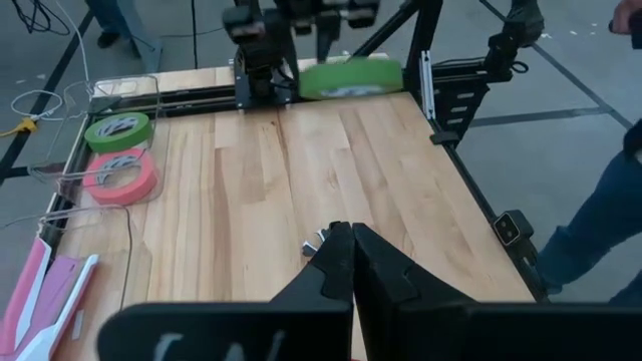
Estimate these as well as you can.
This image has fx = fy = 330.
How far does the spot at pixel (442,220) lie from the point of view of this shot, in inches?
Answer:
23 in
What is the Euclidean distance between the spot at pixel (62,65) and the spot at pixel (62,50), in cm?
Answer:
22 cm
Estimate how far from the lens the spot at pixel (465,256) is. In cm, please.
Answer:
53 cm
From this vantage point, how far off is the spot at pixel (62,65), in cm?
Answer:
234 cm
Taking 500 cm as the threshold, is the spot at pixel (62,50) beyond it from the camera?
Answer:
No
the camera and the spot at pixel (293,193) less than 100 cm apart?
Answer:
Yes
